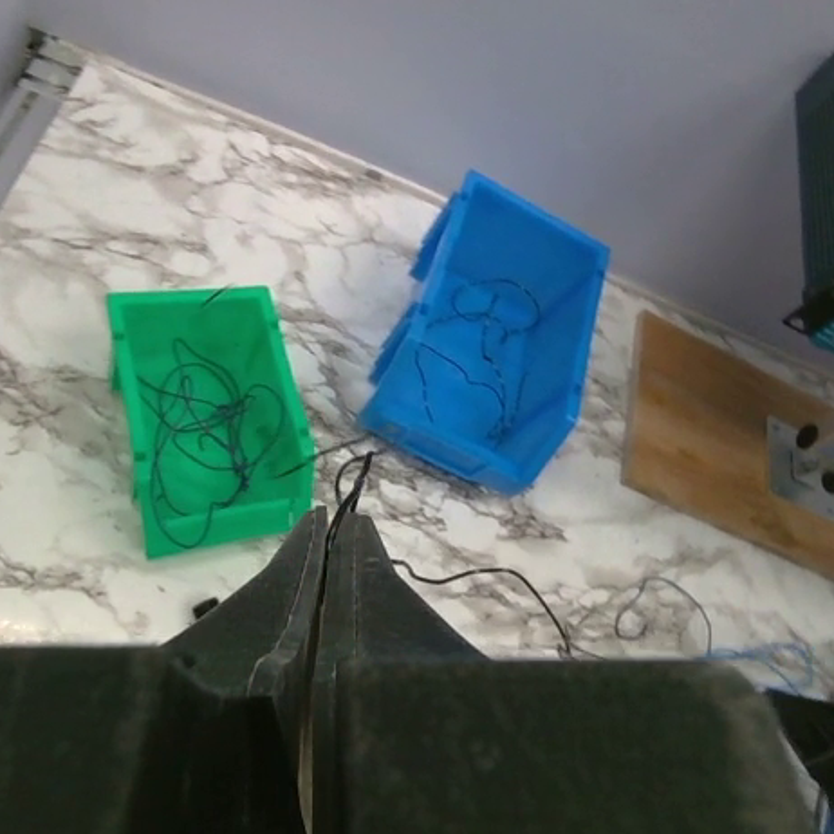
How long is the blue bin at [479, 370] at its longest point?
(A) 252mm (B) 356mm (C) 503mm (D) 178mm
(A)
Estimate how far the blue bin at [479, 370] lies from the wooden board at [703, 405] in the physical scene.
(A) 160mm (B) 456mm (C) 270mm (D) 770mm
(C)
In this picture, how far from the camera is the blue bin at [479, 370]?
(A) 351mm (B) 676mm
(B)
Can you tell how far the wooden board at [703, 405] is from the camera?
(A) 1343mm (B) 759mm (C) 429mm (D) 242mm
(B)
